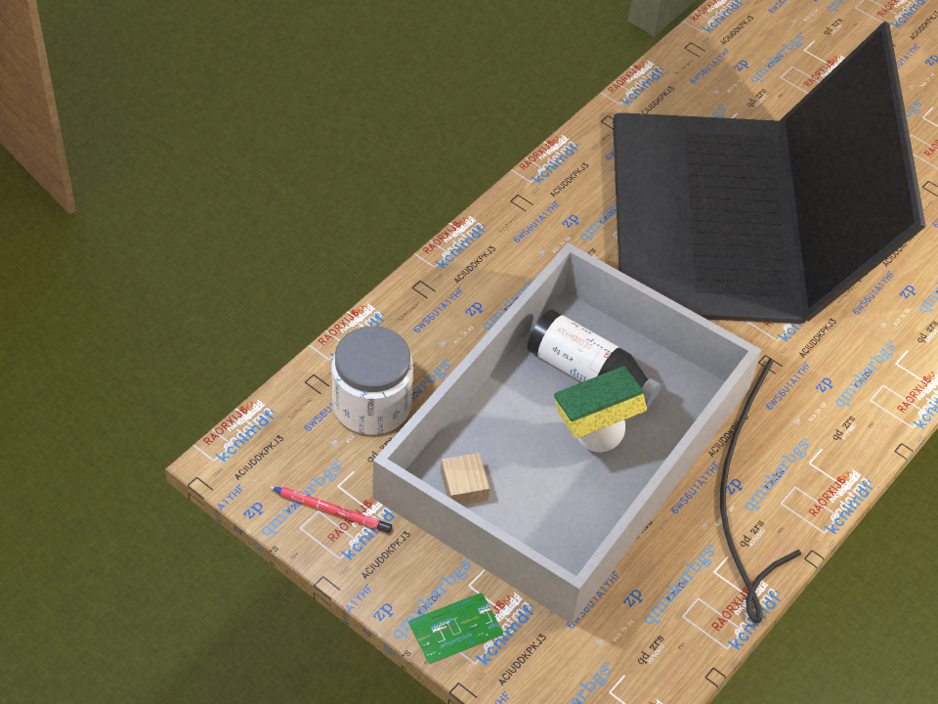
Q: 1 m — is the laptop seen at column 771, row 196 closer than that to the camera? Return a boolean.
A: false
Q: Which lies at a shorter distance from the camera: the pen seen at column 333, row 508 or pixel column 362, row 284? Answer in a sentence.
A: Of the two, the pen seen at column 333, row 508 and pixel column 362, row 284, the one nearest the camera is the pen seen at column 333, row 508.
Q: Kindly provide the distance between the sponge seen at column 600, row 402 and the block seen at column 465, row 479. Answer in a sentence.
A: The Euclidean distance from the sponge seen at column 600, row 402 to the block seen at column 465, row 479 measures 0.17 m.
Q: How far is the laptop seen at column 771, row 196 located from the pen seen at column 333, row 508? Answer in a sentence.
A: The distance from the laptop seen at column 771, row 196 to the pen seen at column 333, row 508 is 0.71 m.
